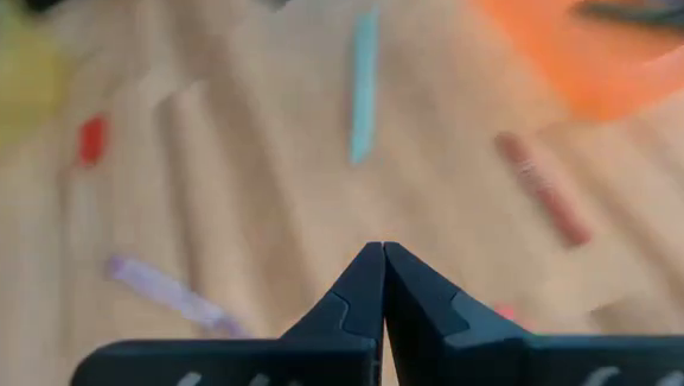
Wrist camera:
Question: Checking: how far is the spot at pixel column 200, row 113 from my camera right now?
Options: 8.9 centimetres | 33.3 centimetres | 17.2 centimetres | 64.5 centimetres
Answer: 33.3 centimetres

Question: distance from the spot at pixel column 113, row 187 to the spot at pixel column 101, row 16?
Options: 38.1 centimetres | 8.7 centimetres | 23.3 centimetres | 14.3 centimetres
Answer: 23.3 centimetres

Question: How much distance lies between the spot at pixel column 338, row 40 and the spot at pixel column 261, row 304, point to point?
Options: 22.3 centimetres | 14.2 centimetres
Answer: 22.3 centimetres

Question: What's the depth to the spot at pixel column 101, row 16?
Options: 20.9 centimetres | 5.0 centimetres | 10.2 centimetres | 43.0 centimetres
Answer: 43.0 centimetres

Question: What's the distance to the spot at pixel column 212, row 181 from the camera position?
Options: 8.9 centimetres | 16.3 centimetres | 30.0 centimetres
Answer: 30.0 centimetres

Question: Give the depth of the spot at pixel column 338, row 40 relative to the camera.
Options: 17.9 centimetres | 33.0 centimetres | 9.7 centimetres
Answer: 33.0 centimetres

